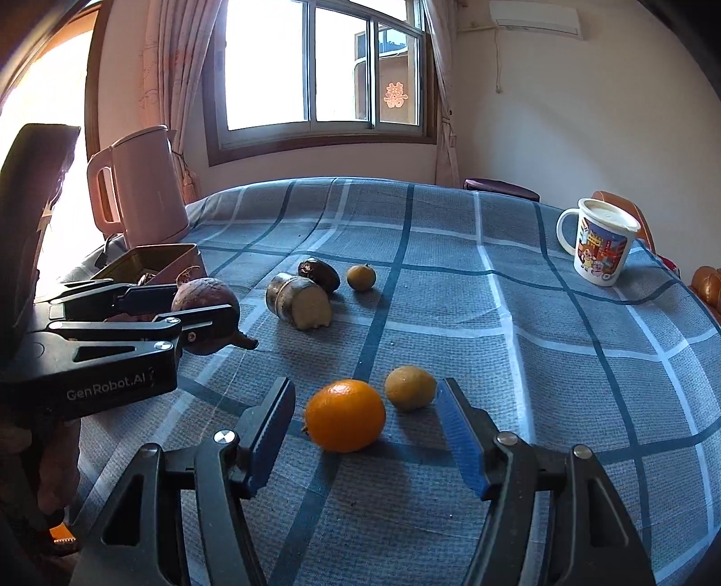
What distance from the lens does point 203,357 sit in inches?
7.22

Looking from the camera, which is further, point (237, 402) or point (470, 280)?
point (470, 280)

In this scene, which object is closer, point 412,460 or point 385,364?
point 412,460

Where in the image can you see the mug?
[597,244]

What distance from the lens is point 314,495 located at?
11.0cm

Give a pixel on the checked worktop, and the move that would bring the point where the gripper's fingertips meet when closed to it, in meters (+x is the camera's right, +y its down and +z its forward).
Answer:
(541,361), offset (0.132, 0.002, 0.044)

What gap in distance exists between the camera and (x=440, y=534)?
91 mm

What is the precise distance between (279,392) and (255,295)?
17.1cm

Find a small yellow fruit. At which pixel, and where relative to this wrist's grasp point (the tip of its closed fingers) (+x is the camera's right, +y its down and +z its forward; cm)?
(410, 388), offset (2.4, 0.5, 1.1)

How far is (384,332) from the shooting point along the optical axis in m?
0.21

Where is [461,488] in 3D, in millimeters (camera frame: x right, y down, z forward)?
(48, 88, 109)

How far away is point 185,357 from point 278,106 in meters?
1.50

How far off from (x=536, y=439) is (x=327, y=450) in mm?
113

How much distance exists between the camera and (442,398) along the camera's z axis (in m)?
0.11

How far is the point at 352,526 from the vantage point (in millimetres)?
97

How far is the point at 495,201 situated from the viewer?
0.37 m

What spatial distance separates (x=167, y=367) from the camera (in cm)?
8.2

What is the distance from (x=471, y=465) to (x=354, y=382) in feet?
0.24

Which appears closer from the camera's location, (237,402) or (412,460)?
(412,460)

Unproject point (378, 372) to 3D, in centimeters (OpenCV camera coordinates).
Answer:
(1.0, 4.0, 17.7)
